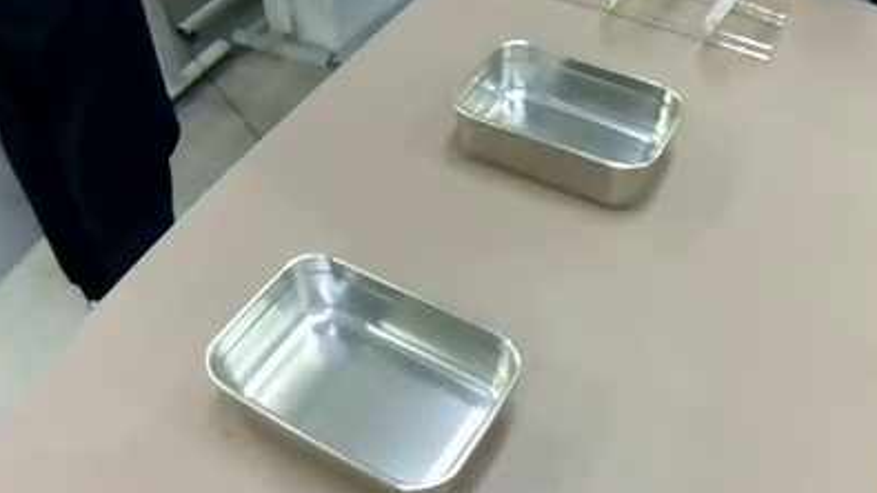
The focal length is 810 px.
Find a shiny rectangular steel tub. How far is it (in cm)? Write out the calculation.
Pixel: (374, 376)
Edges: (315, 447), (404, 291)
Size in the image = √((404 - 315)² + (447 - 291)²) = 180 px
Actual size ≈ 12.1 cm
Depth = focal length × actual size / size in the image = 810 × 12.1 / 180 = 54.5 cm
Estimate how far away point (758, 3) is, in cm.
88.0
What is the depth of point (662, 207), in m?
0.662
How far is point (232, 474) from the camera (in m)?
0.512
